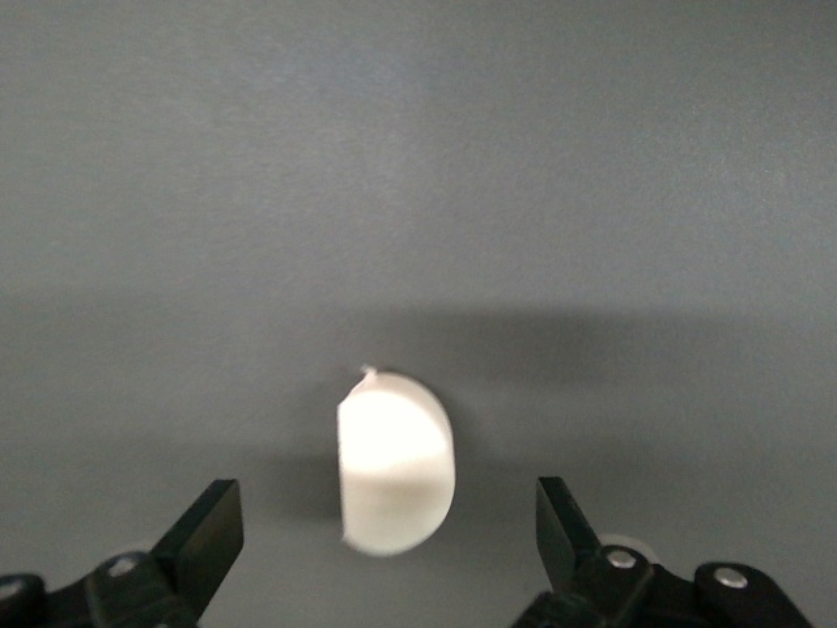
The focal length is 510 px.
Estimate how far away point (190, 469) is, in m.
0.216
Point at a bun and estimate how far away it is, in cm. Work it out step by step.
Pixel: (392, 471)
Edges: (339, 464), (454, 458)
Size in pixels = √((454 − 339)² + (464 − 458)²) = 115 px
Actual size ≈ 4.2 cm
Distance = focal length × actual size ÷ size in pixels = 510 × 4.2 ÷ 115 = 18.6 cm
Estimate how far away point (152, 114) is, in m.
0.194
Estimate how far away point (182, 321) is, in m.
0.206
